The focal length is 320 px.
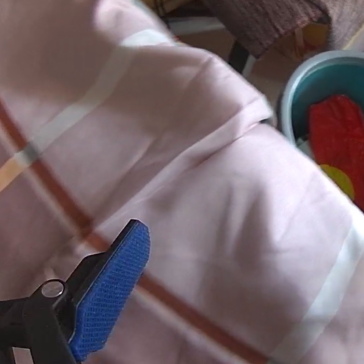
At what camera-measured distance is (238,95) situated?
188 mm

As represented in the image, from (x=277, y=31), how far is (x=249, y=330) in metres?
0.333

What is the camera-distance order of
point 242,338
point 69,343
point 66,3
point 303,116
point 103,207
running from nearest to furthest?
point 69,343, point 242,338, point 103,207, point 66,3, point 303,116

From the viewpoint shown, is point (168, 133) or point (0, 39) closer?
point (168, 133)

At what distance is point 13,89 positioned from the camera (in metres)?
0.214

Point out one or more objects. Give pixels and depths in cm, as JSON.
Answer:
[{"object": "pink cloth", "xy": [92, 114], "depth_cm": 20.5}]

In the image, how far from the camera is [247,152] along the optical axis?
174mm

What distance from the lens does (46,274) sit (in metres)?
0.161

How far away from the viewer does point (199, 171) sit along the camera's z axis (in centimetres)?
17.0

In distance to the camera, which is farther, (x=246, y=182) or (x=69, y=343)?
(x=246, y=182)

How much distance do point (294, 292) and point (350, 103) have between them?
312 millimetres

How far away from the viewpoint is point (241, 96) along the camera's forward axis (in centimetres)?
18.8

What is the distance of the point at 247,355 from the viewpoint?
154 mm

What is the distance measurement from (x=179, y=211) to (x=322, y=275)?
8.6 cm

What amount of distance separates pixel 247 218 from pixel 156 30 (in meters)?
0.146

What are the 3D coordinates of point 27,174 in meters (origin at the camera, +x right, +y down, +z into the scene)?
(-0.102, -0.002, 0.192)

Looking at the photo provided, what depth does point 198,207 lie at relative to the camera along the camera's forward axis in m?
0.167

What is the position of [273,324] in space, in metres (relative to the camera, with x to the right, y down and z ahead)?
(0.044, 0.078, 0.155)
